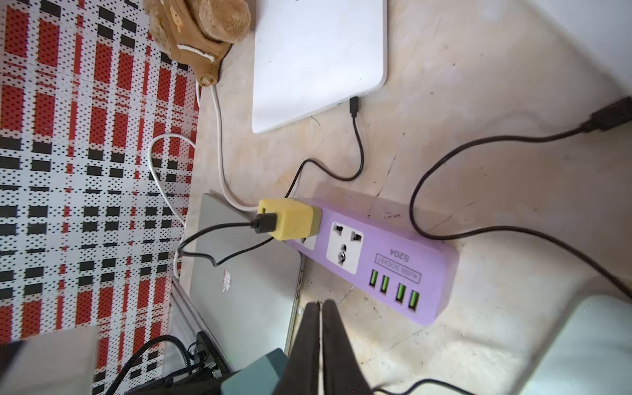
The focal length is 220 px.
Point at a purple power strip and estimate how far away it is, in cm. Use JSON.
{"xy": [356, 247], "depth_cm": 18.3}
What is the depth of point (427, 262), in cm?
14.6
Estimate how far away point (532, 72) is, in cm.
13.9
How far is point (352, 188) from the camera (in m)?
0.225
